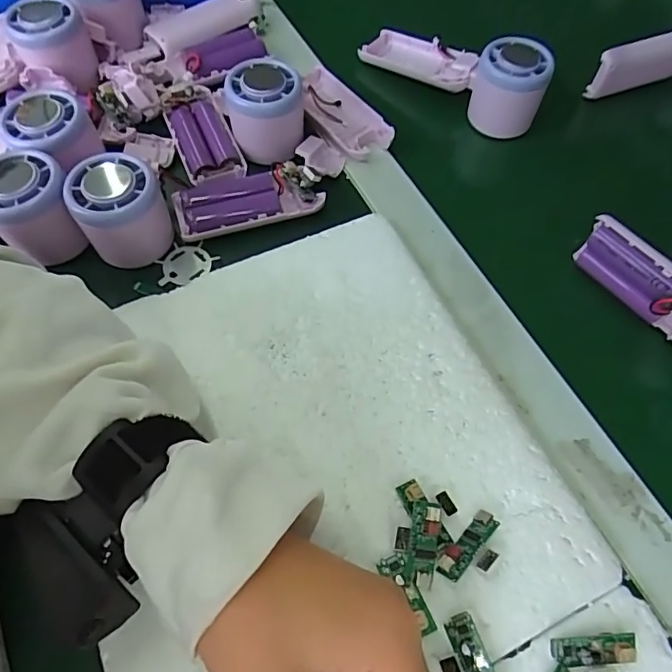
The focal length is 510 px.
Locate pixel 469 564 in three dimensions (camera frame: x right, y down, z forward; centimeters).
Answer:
(6.7, 11.4, 25.4)

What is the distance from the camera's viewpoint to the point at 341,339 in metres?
0.324

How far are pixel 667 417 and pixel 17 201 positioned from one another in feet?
1.466

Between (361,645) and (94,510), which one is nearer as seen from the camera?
(361,645)

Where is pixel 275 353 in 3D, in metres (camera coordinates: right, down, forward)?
(-0.038, 0.011, 0.323)

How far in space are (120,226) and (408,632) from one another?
27.1 centimetres

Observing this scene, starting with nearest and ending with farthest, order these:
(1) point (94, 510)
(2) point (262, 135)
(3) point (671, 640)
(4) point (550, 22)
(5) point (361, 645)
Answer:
(5) point (361, 645), (1) point (94, 510), (3) point (671, 640), (2) point (262, 135), (4) point (550, 22)

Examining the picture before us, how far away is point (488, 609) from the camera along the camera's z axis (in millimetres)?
251

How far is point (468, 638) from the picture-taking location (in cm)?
24.1

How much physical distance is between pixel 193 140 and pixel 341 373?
22.2 centimetres

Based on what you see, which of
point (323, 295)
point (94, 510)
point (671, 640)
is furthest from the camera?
point (323, 295)

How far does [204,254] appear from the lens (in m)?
0.360

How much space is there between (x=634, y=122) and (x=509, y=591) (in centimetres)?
44.9

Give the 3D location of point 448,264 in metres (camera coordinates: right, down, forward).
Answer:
(0.078, -0.049, 0.354)

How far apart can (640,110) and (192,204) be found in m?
0.416

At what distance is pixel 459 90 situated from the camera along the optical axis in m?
0.433

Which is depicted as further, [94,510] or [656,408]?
[656,408]

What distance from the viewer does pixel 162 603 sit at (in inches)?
7.93

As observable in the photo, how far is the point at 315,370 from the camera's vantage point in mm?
314

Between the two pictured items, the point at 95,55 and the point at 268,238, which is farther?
the point at 95,55

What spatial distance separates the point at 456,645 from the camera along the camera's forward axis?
242 millimetres

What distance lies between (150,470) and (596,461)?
24.5cm

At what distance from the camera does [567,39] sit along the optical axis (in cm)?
106.2
